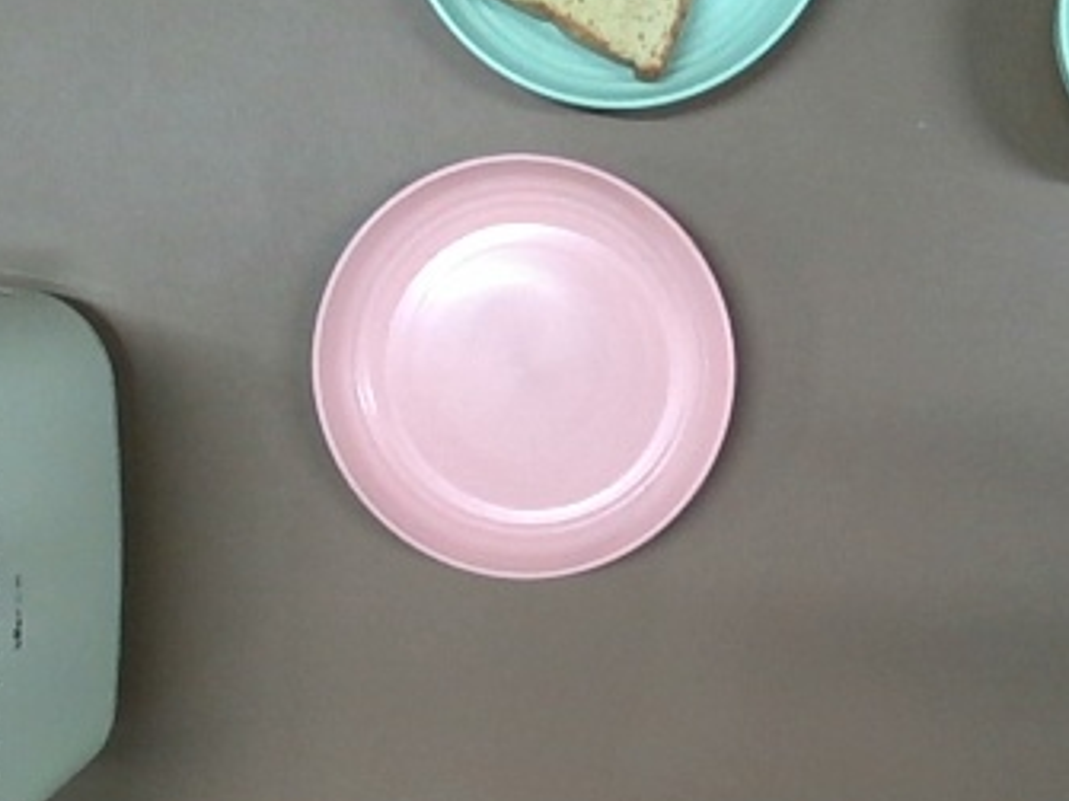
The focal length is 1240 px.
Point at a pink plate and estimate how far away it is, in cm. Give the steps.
Pixel: (521, 333)
Edge pixels: (523, 154), (523, 576)
Size in the image = 576 - 154 = 422 px
Real size ~ 19.9 cm
Depth = focal length * real size / size in the image = 1240 * 19.9 / 422 = 58.5 cm
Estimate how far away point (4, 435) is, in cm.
49.0
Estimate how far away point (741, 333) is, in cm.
59.3
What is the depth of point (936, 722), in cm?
62.3
